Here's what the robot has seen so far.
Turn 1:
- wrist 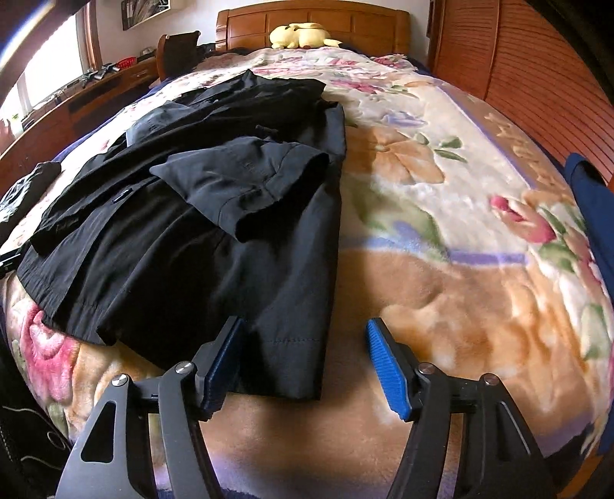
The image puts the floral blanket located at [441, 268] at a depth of 157 mm.
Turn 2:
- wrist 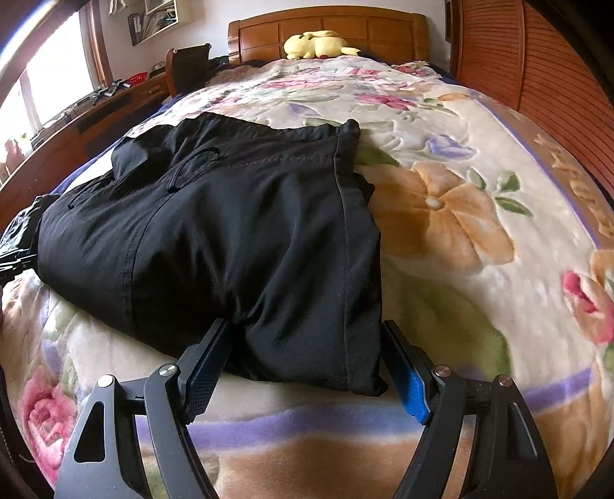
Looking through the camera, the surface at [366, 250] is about 111 mm away.
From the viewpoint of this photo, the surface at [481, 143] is 288 mm away.
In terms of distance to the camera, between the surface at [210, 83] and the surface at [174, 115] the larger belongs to the surface at [210, 83].
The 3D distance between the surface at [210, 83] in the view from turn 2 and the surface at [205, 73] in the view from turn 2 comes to 162 mm.
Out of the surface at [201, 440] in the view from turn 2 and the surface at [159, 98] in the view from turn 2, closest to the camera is the surface at [201, 440] in the view from turn 2.
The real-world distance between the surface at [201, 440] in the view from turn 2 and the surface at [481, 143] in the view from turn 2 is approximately 493 mm.
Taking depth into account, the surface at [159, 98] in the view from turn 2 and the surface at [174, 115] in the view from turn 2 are 950 mm apart.
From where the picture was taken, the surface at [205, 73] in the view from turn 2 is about 1164 mm away.
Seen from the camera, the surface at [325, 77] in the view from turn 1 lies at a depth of 621 mm.
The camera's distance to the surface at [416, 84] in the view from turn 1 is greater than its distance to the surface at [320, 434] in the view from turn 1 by 397 mm.
